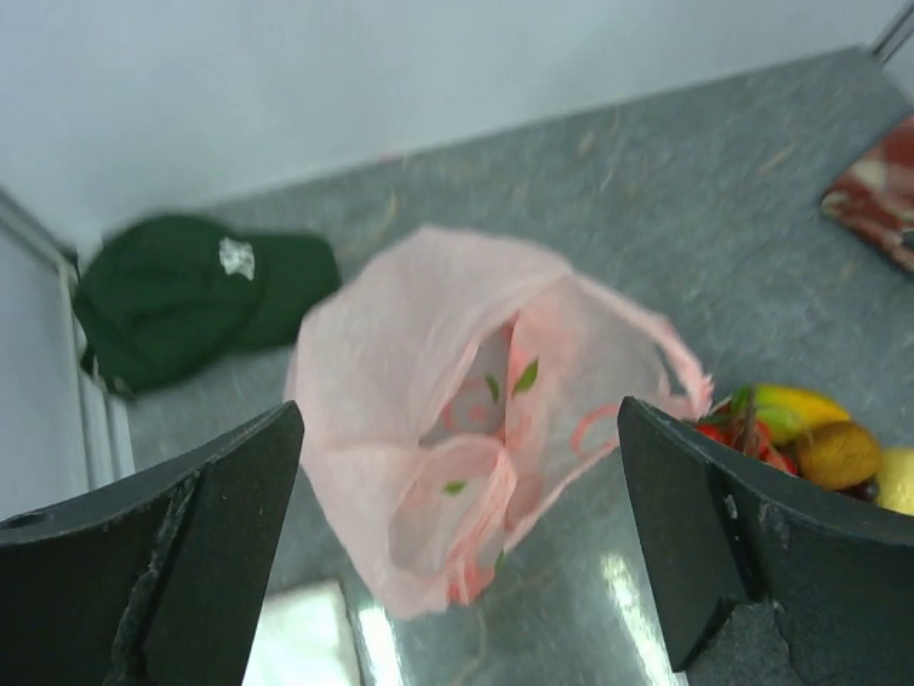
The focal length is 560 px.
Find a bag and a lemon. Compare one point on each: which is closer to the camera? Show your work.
Bag: at (420, 475), depth ~ 39.8 cm
Lemon: at (890, 479), depth ~ 49.6 cm
Compare the depths: 39.8 < 49.6
Closer to the camera: bag
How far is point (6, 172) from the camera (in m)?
0.552
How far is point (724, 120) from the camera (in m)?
0.765
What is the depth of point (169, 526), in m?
0.082
